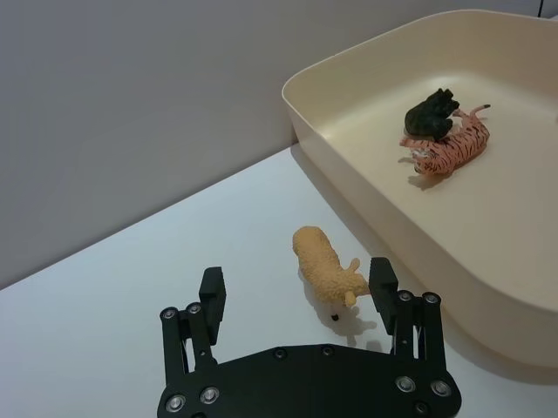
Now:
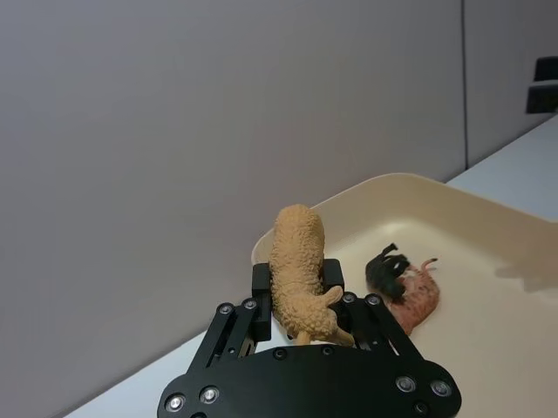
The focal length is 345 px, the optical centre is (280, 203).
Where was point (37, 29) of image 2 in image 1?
out of view
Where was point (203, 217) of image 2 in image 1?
[231, 37]
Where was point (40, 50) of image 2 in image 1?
out of view
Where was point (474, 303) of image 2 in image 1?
[528, 149]
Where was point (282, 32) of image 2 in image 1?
out of view
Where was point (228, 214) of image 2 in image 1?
[259, 38]
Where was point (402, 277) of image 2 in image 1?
[449, 118]
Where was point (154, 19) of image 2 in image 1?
out of view
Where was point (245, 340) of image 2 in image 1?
on the gripper
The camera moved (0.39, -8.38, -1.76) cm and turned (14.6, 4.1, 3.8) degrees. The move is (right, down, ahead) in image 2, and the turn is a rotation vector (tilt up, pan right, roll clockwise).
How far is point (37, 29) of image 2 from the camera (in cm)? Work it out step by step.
In image 1: out of view, so can't triangulate
Depth ≈ 25.6 cm
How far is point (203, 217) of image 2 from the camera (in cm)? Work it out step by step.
In image 1: (231, 37)
Lens distortion: small
Corrected for the turn = (231, 37) rotated by (-14.6, -4.1, -3.8) degrees = (203, 138)
Parallax in y = 138 - 217 = -79 px
Pixels from centre = 138 - 203 = -65 px
Depth = (focal length * move down - pixels from centre * move ahead) / parallax = (345 * (-8.38) - (-65) * (-1.76)) / (-79) = (-2891.1 - 114.4) / (-79) = -3005.5 / (-79) = 38.0 cm
